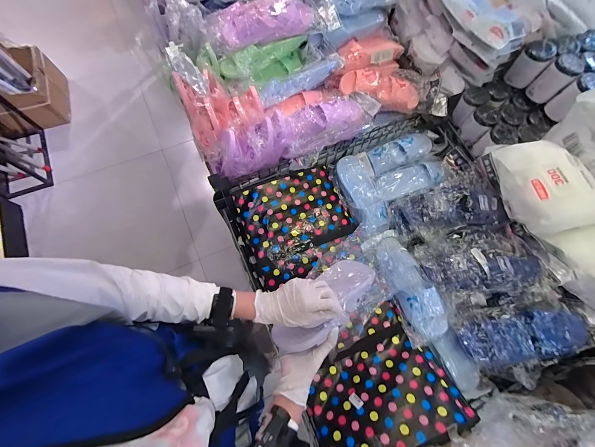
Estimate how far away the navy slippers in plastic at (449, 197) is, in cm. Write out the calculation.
Opposite edges: (396, 232), (498, 190)
Actual size ≈ 33.9 cm
Size in pixels = √((498 - 396)² + (232 - 190)²) = 110 px
Focal length ≈ 270 px
Depth = focal length × actual size / size in pixels = 270 × 33.9 / 110 = 83.2 cm
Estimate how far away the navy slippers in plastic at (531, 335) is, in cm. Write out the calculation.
Opposite edges: (463, 345), (587, 324)
Actual size ≈ 32.7 cm
Size in pixels = √((587 - 463)² + (345 - 324)²) = 126 px
Depth = focal length × actual size / size in pixels = 270 × 32.7 / 126 = 70.1 cm
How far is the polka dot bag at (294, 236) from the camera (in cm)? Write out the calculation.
Opposite edges: (249, 261), (354, 223)
Actual size ≈ 34.9 cm
Size in pixels = √((354 - 249)² + (261 - 223)²) = 112 px
Depth = focal length × actual size / size in pixels = 270 × 34.9 / 112 = 84.1 cm
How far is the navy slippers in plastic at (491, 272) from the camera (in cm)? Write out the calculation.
Opposite edges: (413, 249), (554, 286)
Actual size ≈ 41.9 cm
Size in pixels = √((554 - 413)² + (286 - 249)²) = 146 px
Depth = focal length × actual size / size in pixels = 270 × 41.9 / 146 = 77.5 cm
